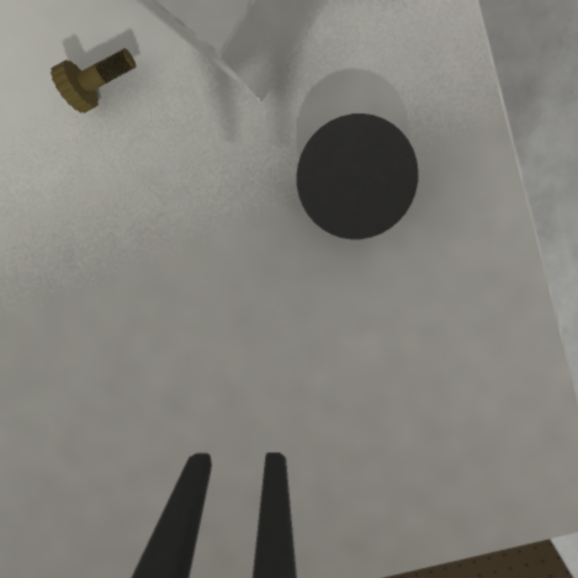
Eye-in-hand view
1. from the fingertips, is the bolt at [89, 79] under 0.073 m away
Nope
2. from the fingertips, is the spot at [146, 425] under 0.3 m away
Yep
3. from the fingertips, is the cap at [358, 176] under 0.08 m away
Nope
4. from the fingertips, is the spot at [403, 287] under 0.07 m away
Nope
